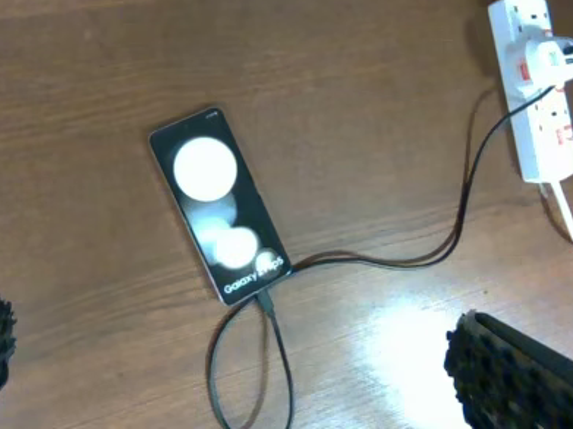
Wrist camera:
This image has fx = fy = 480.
Along the approach axis only, how far from the fingertips to the black phone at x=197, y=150?
12.2 inches.
Relative to my fingertips, how far to the side is the black phone?
Left 1.5 inches.
